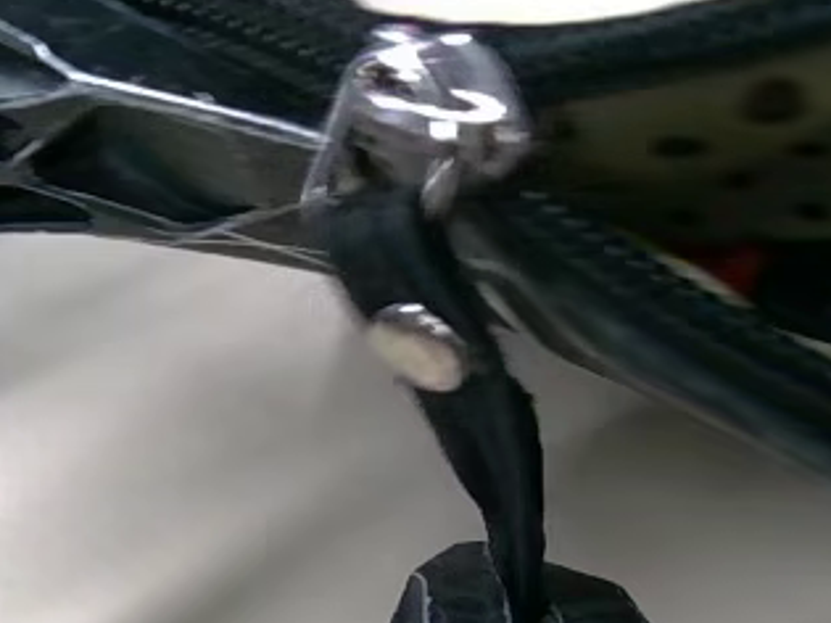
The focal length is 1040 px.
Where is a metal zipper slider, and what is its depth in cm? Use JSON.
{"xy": [426, 112], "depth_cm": 6.2}
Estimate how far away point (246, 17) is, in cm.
6.8
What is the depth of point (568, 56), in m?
0.062
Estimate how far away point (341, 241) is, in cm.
6.7
